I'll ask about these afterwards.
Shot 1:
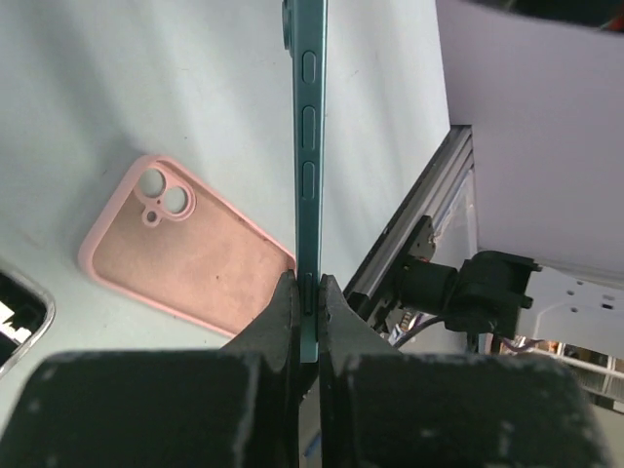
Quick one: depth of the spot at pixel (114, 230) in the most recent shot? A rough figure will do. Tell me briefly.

Its depth is about 20 centimeters.

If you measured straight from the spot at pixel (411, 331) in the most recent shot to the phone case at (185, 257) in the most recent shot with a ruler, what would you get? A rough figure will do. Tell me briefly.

Roughly 35 centimeters.

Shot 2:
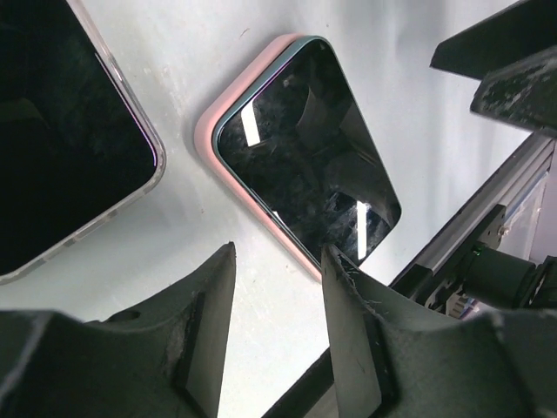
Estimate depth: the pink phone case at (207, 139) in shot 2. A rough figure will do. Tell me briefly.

Around 14 centimeters.

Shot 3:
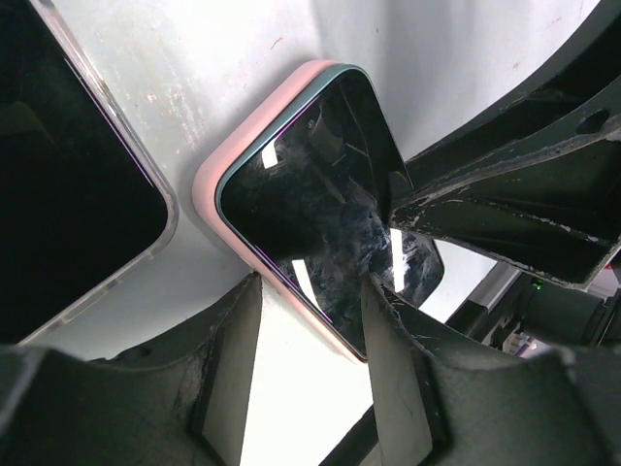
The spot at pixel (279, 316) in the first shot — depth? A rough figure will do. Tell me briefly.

Its depth is about 10 centimeters.

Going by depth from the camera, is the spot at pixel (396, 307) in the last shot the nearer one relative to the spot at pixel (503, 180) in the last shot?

yes

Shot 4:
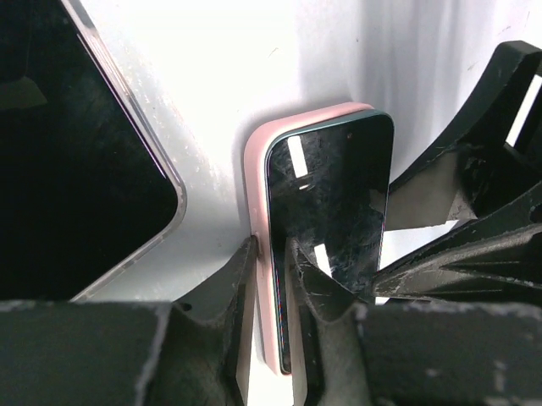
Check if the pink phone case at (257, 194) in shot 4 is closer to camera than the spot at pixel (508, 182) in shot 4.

yes

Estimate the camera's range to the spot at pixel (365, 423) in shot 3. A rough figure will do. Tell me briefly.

Close to 26 centimeters.

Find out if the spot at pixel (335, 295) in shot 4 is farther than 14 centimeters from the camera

no

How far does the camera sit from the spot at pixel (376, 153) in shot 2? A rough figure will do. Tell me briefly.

20 centimeters from the camera.

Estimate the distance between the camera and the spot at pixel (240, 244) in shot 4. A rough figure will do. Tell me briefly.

About 15 centimeters from the camera.

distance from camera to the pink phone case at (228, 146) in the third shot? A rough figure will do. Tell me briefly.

It's 12 centimeters away.

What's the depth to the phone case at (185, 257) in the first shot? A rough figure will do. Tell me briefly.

Its depth is about 24 centimeters.

